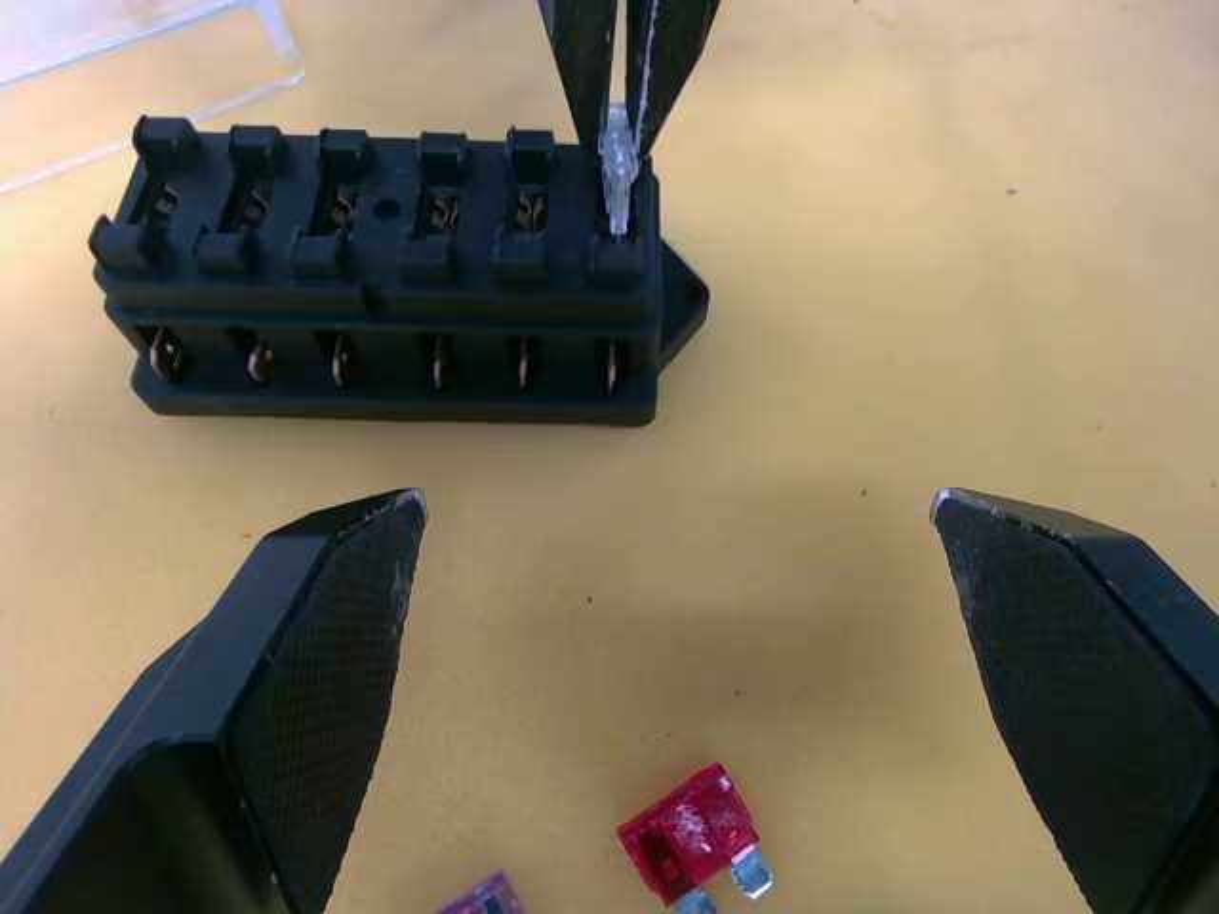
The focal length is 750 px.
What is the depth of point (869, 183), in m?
0.16
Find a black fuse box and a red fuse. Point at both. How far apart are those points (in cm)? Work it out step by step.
Black fuse box: pixel (381, 288), depth: about 11.3 cm
Red fuse: pixel (694, 834), depth: about 10.2 cm
Offset in the image plane: about 9.0 cm
Depth offset = 11.3 - 10.2 = 1.1 cm
Total distance = sqrt(offset in the image plane^2 + depth offset^2) = sqrt(9.0^2 + 1.1^2) = 9.1 cm
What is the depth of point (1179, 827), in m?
0.06
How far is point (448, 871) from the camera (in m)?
0.10
